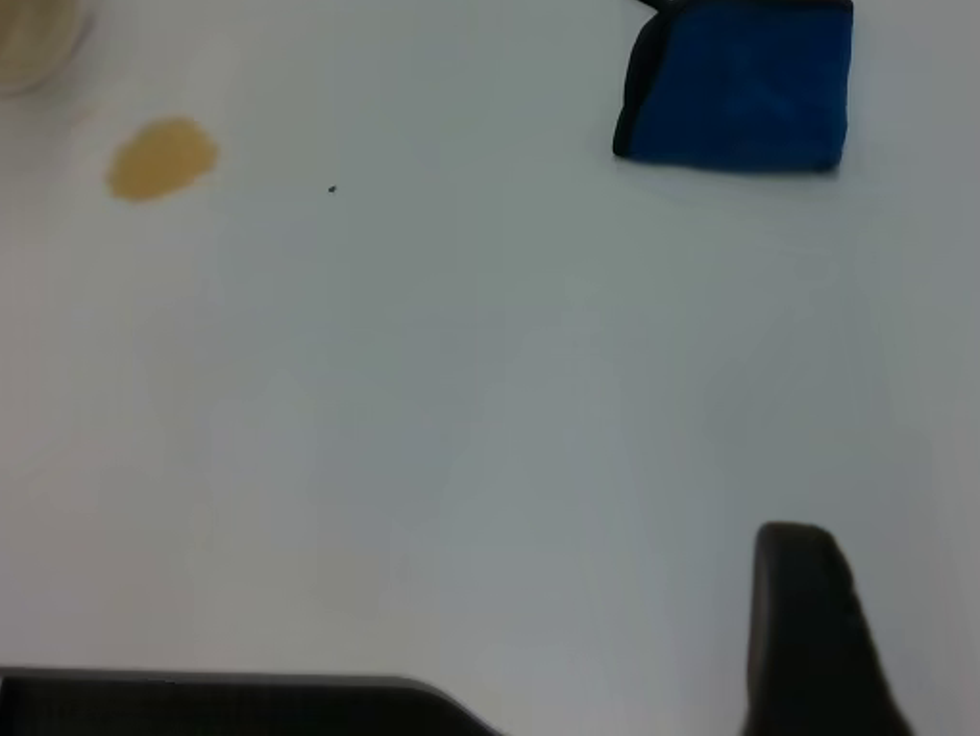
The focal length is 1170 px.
**Question:** Where would you grab the rag at (740, 83), its right or left side, to pull it in toward the middle of the image?
**Answer:** left

**Question:** For a person facing the camera, which one is on their right, the rag at (740, 83) or the stain at (162, 160)?
**Answer:** the stain

**Question:** Is the stain at (162, 160)'s pixel x-coordinate greater than half the image width?
**Answer:** no

